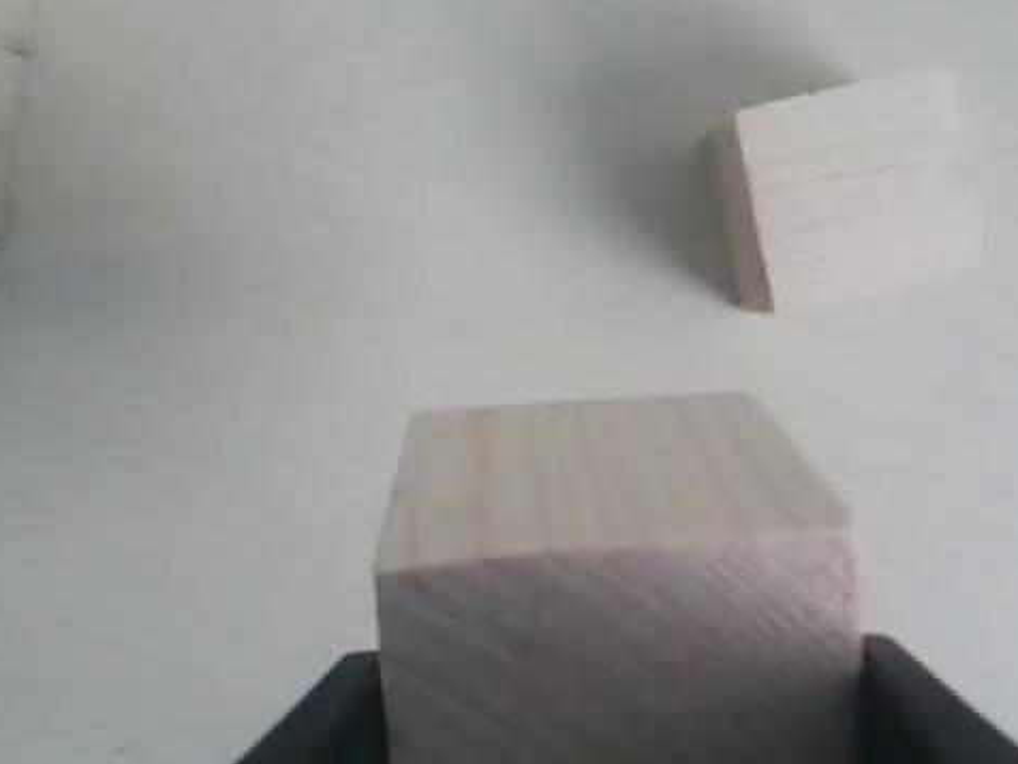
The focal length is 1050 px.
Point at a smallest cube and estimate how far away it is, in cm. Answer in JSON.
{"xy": [845, 191], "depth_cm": 18.9}
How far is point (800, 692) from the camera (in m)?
0.107
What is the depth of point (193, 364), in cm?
23.3
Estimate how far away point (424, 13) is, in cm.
22.2
